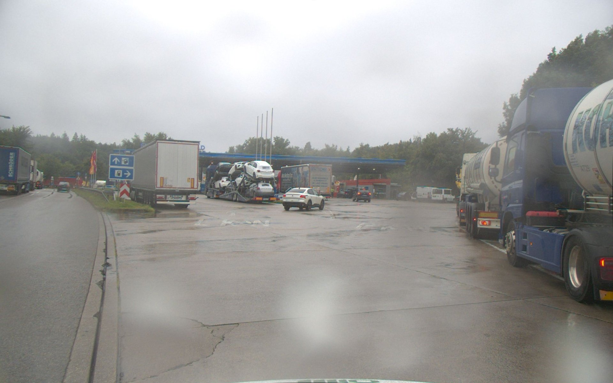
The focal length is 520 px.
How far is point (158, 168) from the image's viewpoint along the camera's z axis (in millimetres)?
30503

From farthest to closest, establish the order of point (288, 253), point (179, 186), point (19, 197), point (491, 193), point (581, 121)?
1. point (19, 197)
2. point (179, 186)
3. point (491, 193)
4. point (288, 253)
5. point (581, 121)

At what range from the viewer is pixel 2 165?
44039 millimetres

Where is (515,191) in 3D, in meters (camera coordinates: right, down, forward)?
(4.27, 0.06, 10.79)

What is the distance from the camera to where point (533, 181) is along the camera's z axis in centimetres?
1038

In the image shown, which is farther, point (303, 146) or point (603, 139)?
point (303, 146)

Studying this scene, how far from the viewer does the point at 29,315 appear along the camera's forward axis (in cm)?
587

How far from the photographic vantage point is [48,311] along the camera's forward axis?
237 inches

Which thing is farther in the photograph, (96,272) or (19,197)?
(19,197)

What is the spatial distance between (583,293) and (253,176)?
40269 millimetres

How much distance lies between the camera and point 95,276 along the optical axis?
8.42 metres

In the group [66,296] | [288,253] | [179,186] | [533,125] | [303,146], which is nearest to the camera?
[66,296]

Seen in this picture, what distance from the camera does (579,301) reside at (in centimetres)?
708

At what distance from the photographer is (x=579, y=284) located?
23.2 feet

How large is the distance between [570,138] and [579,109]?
46 cm

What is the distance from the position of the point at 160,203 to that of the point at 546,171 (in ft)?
81.1

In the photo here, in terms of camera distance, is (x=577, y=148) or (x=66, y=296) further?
(x=577, y=148)

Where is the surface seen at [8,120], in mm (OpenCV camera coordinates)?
(-25869, -5522, 43937)

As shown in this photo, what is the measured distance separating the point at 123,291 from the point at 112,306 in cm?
88

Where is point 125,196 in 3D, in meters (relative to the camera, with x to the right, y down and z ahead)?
(-10.63, 0.45, 29.42)

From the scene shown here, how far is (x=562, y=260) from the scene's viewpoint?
7107 mm

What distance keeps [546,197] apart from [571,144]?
7.12 ft

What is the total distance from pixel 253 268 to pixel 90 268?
285 centimetres
